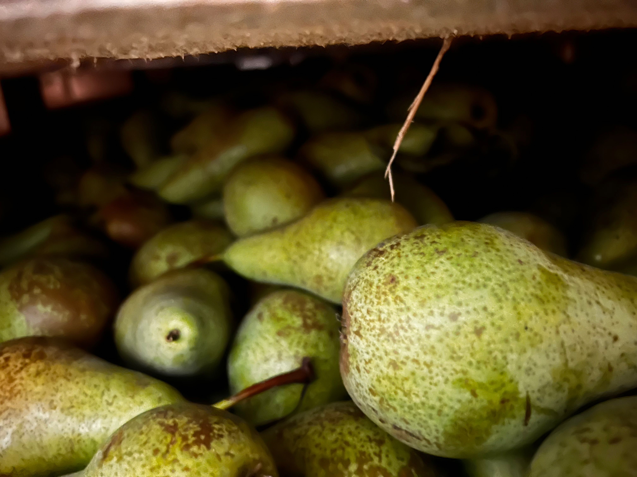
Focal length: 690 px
How much is the width of the blemished pear at pixel (318, 245)?
around 0.054 metres
What's the camera depth reading for the blemished pear at pixel (318, 245)?
around 0.396 metres
Along whichever side is longest, how long is the blemished pear at pixel (318, 245)?
around 0.105 metres
